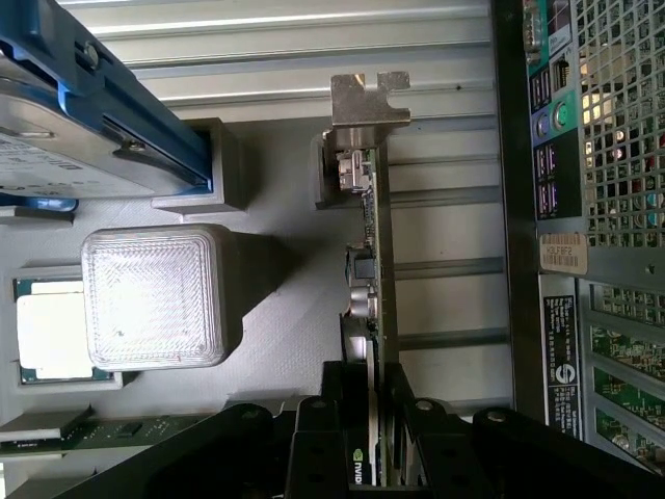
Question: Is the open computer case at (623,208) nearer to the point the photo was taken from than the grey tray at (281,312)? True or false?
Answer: True.

